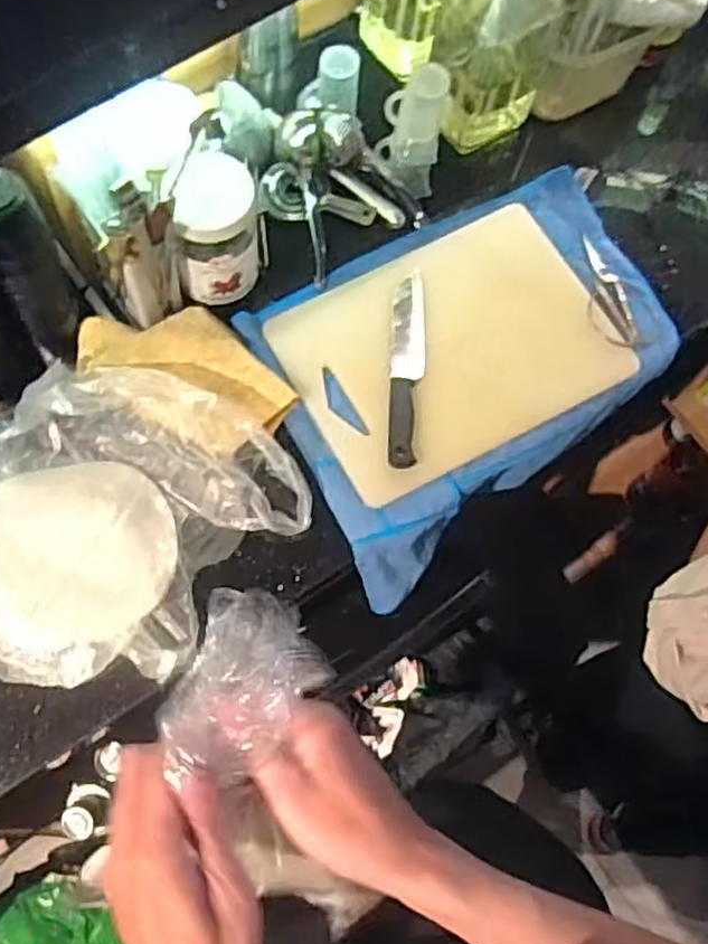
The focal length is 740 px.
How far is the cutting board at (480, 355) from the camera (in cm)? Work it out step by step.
Opposite edges: (309, 416), (579, 277)
Real size ~ 33.6 cm
Apparent size = sqrt((579 - 309)**2 + (416 - 277)**2) = 304 px
Depth = focal length * real size / apparent size = 740 * 33.6 / 304 = 81.8 cm
